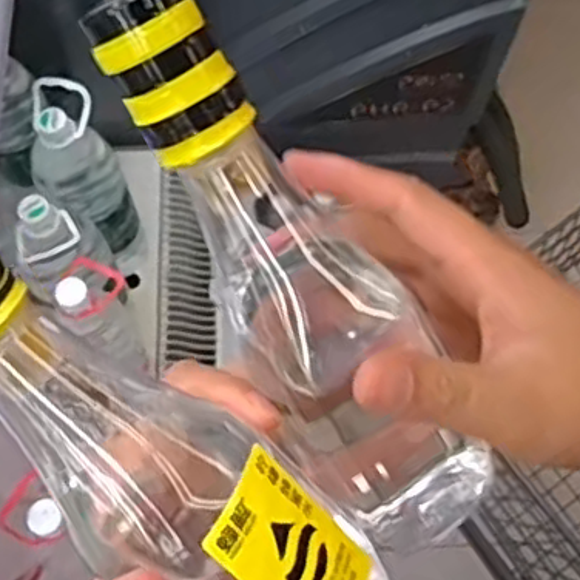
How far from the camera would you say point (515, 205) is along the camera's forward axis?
160.7 centimetres

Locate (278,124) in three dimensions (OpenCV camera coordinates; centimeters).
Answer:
(-1.7, -24.9, 129.6)

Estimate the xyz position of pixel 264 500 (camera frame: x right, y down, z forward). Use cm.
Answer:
(-0.8, 6.5, 26.9)

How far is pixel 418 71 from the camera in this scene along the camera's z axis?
1292 millimetres

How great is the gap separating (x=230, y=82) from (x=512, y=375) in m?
0.13

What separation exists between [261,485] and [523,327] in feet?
0.33

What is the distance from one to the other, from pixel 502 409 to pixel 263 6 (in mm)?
918

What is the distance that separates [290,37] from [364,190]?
0.90 meters

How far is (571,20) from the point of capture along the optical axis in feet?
6.45

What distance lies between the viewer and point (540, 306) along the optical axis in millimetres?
288

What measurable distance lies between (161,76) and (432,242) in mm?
112

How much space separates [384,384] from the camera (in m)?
0.26

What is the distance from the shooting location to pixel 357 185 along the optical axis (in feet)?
1.03

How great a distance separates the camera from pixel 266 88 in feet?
4.06

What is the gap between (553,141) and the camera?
2053mm

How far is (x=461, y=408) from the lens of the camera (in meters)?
0.27

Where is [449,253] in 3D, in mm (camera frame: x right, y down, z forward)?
(56, -13, 302)

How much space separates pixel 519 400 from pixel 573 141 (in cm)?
190.6
